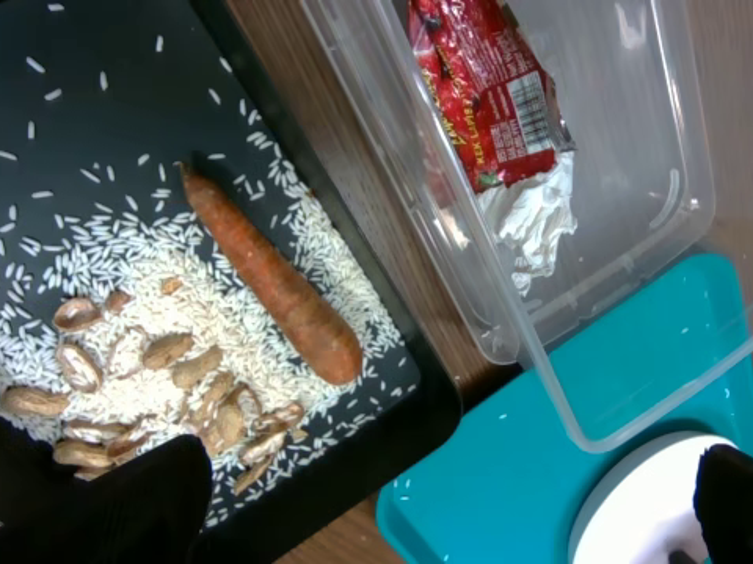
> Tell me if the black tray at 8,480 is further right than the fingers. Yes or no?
No.
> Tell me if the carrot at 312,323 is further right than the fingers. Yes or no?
No.
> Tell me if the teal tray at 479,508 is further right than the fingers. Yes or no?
Yes.
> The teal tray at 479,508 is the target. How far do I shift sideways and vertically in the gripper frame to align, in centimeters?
1.8 cm to the right; 23.4 cm down.
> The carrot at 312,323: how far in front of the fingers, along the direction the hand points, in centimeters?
14.0 cm.
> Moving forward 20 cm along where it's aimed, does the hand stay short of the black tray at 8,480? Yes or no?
No.
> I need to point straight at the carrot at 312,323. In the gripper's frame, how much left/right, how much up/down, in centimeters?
6.8 cm to the left; 5.2 cm down.
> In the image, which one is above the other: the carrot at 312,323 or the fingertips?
The carrot at 312,323.
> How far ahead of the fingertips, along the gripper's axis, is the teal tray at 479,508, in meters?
0.186 m.
